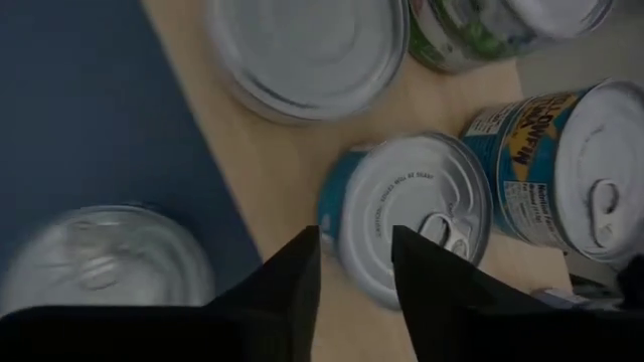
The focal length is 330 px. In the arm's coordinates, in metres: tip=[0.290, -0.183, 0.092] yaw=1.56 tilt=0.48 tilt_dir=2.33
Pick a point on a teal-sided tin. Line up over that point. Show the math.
Teal-sided tin: at (403, 211)
Spot straight below the gripper: (324, 225)
Gap right in the image ≈ 0.034 m
Gap up in the image ≈ 0.005 m
Image right, in the arm's axes = (cos(yaw), sin(yaw)) = (cos(1.56), sin(1.56)) = (0.011, 1.000)
Image up, in the arm's axes = (-sin(yaw), cos(yaw)) = (-1.000, 0.011)
Move = gap right · image right + gap up · image up = 0.034 · (0.011, 1.000) + 0.005 · (-1.000, 0.011) = (-0.005, 0.034) m
Goal = tip + move = (0.290, -0.183) + (-0.005, 0.034) = (0.285, -0.149) m
Distance to move = √((-0.005)² + 0.034²) = 0.034 m
Lined up already (within 0.02 m)? 0.034 ≥ 0.02, so no
